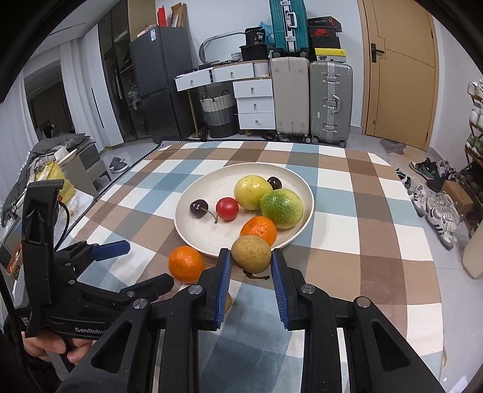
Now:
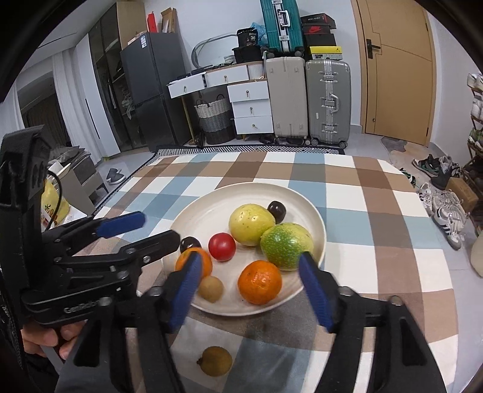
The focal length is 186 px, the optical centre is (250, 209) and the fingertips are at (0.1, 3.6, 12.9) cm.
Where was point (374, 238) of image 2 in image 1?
[358, 211]
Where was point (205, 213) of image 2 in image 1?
[212, 187]
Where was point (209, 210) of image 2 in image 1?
[215, 184]
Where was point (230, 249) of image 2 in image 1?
[234, 210]
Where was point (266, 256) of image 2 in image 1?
[264, 213]
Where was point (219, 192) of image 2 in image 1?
[225, 169]
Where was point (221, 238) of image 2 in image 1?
[227, 201]
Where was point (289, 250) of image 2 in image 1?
[283, 207]
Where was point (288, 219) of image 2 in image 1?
[283, 188]
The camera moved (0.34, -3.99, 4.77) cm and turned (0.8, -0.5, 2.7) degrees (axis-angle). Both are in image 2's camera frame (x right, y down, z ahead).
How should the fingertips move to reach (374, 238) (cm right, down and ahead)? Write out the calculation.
In image 1: (358, 211)
Lens distortion: too large to triangulate
Depth by eye ≈ 21.1 cm
Right of the camera ≈ 17.1 cm
Down from the camera ≈ 3.9 cm
Offset = (right, down, depth) − fingertips = (17.1, 3.9, 21.1) − (0.1, 3.6, 12.9) = (17.0, 0.3, 8.2) cm
Between the fingers? no
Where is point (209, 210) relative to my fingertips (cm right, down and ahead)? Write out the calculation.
In image 1: (215, 184)
Lens distortion: small
Without the rotation = (215, 184) rotated by (-0.8, 0.5, -2.7) degrees = (216, 188)
Disparity in y = 188 − 210 = -22 px
Pixels from centre = 188 − 209 = -21 px
Depth = (focal length × move down − pixels from centre × move ahead) ÷ disparity = (186 × (-3.99) − (-21) × 4.77) ÷ (-22) = (-742.14 − (-100.17)) ÷ (-22) = -641.97 ÷ (-22) = 29.2 cm
Right of the camera ≈ -6.6 cm
Down from the camera ≈ 0.1 cm
Offset = (right, down, depth) − fingertips = (-6.6, 0.1, 29.2) − (0.1, 3.6, 12.9) = (-6.7, -3.5, 16.3) cm
Between the fingers? no
